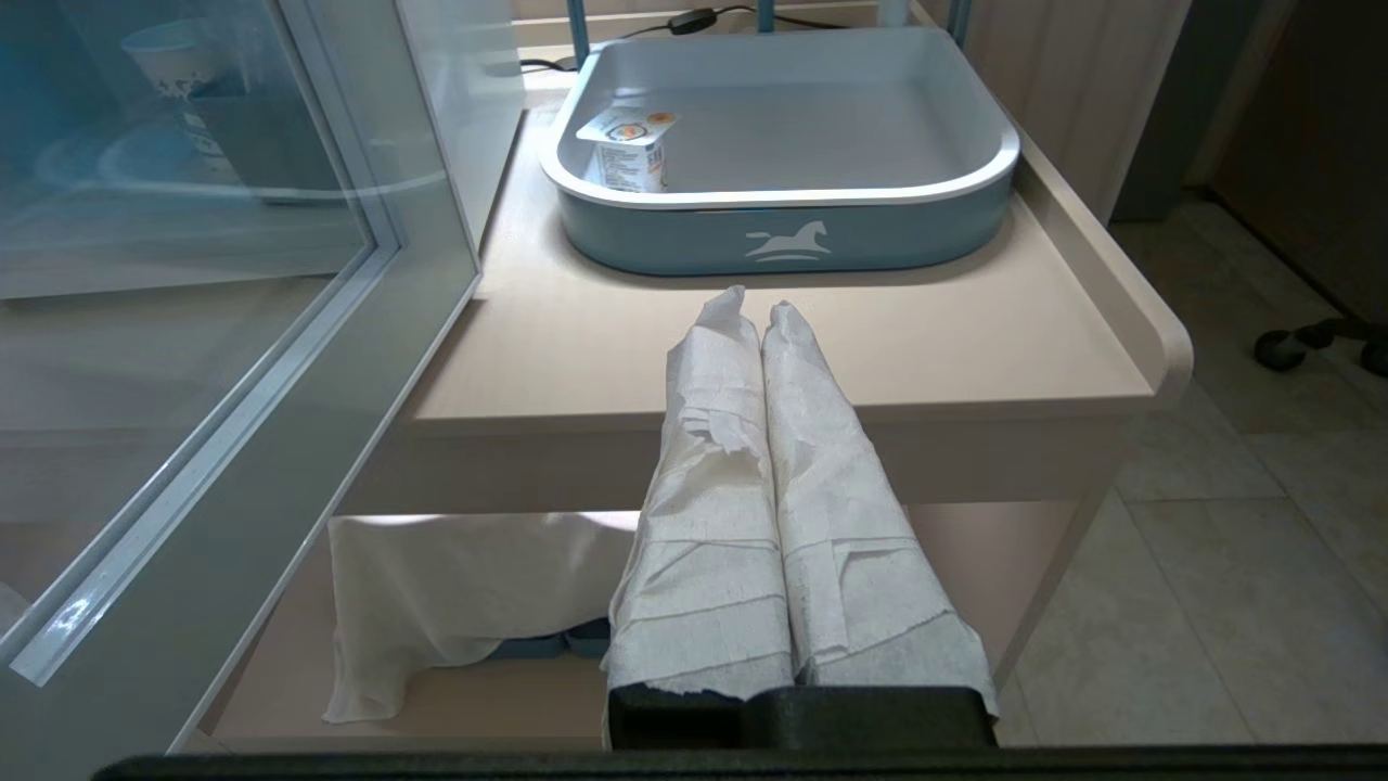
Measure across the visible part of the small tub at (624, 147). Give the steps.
Physical span ≈ 5.5 cm
Opposite edges: (589, 141), (664, 155)
Apparent span = sqrt((664 - 589)^2 + (155 - 141)^2) = 76 px
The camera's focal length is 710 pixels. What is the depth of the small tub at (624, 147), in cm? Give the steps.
Depth = focal length * physical span / apparent span = 710 * 5.5 / 76 = 51.4 cm
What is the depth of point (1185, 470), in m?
1.434
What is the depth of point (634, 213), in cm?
47.1
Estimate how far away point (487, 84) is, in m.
0.559
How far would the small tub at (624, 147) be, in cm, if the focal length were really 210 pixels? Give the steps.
Depth = focal length * physical span / apparent span = 210 * 5.5 / 76 = 15.2 cm
